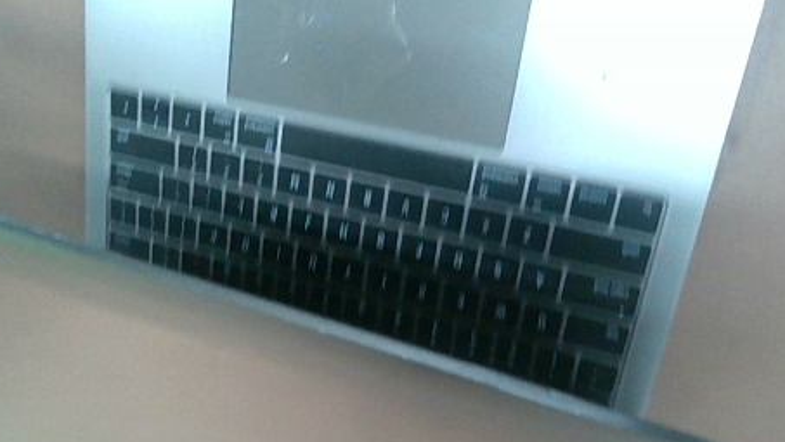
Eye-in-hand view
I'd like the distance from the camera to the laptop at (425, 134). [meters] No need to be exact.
About 0.29 m from the camera.
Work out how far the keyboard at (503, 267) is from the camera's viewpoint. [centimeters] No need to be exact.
That's 29 cm.
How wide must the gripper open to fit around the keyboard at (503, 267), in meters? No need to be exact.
That'd be about 0.09 m.
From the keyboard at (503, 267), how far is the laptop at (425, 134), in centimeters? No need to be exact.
7 cm or so.
